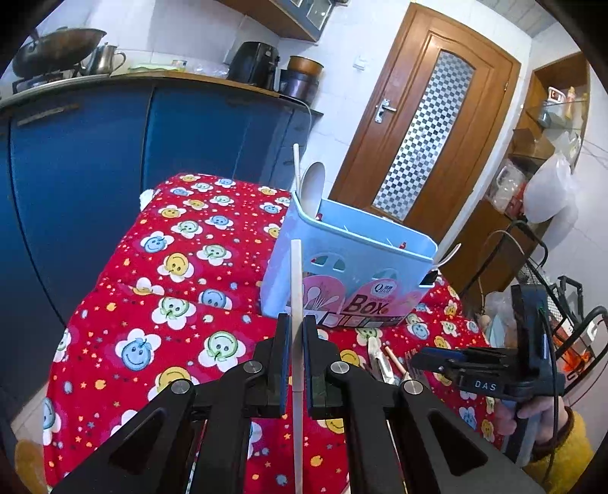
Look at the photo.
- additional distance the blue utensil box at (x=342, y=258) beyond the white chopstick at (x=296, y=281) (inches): 2.3
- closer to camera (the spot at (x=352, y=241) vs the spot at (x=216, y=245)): spot at (x=352, y=241)
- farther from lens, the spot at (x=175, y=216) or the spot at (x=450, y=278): spot at (x=450, y=278)
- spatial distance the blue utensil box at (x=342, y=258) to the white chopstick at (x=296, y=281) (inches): 2.7
